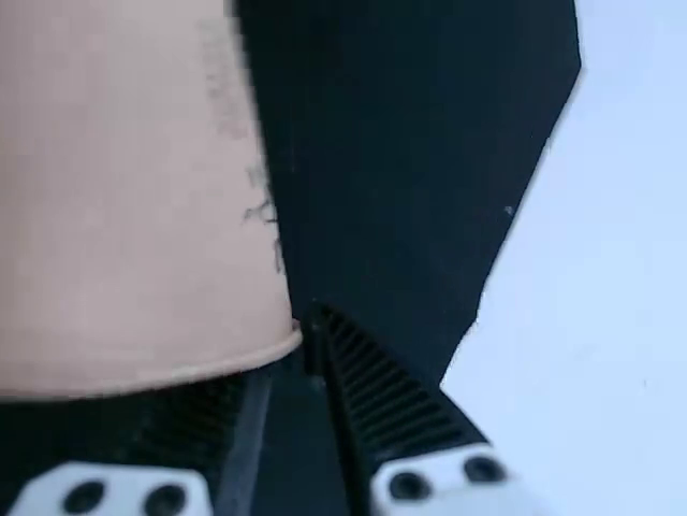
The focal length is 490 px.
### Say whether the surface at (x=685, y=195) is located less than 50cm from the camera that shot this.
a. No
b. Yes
b

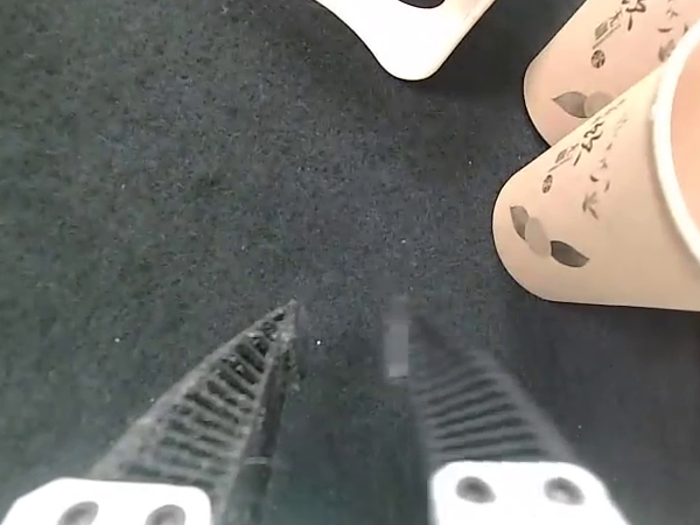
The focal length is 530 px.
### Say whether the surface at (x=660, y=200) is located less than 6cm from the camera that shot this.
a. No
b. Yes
a

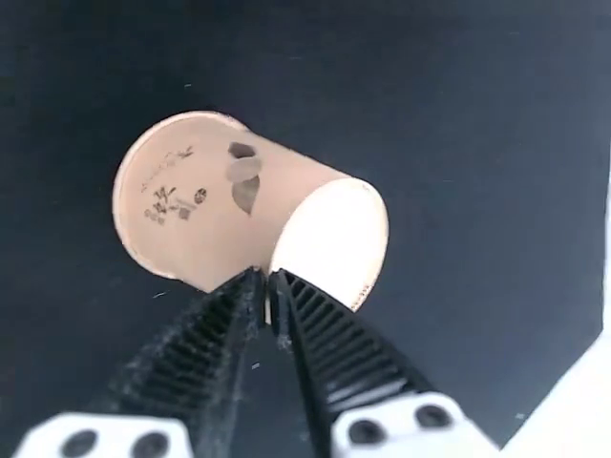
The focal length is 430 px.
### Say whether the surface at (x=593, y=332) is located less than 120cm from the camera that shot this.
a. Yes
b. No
a

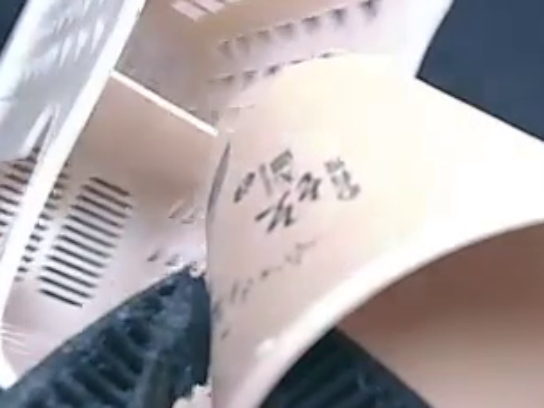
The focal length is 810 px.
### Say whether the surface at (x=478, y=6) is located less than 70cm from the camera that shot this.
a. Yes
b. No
a

